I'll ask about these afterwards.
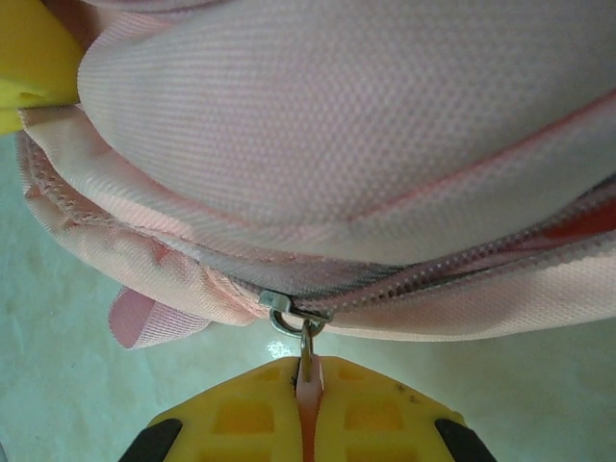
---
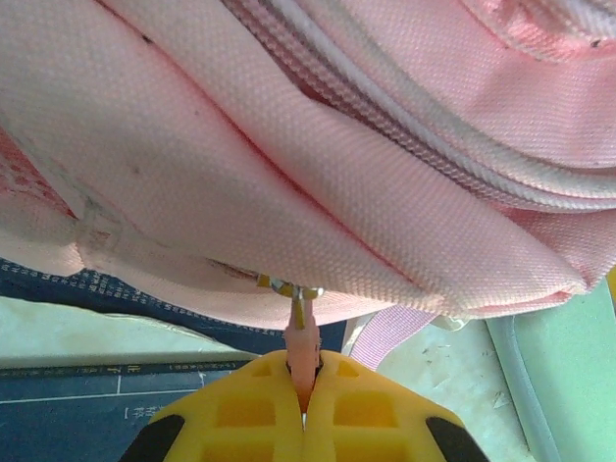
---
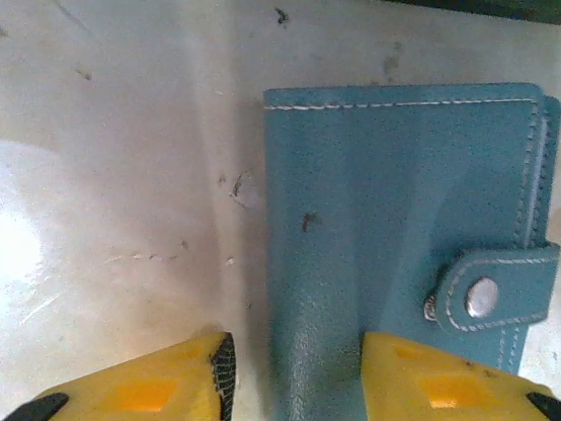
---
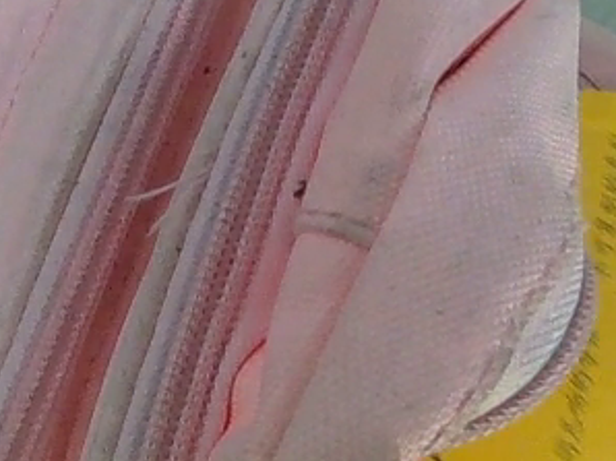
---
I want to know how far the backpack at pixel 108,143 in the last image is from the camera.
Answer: 12.1 cm
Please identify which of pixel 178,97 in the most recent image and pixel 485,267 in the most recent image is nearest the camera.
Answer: pixel 485,267 in the most recent image
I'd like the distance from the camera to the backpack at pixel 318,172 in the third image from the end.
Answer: 5.9 cm
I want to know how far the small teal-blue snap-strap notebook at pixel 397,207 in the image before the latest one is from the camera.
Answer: 8.2 cm
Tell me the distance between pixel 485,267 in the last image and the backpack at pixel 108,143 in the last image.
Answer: 6.3 cm
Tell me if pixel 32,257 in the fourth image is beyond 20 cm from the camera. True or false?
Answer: false
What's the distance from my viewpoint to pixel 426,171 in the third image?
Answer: 8.1 cm
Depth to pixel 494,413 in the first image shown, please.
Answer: 11.1 cm
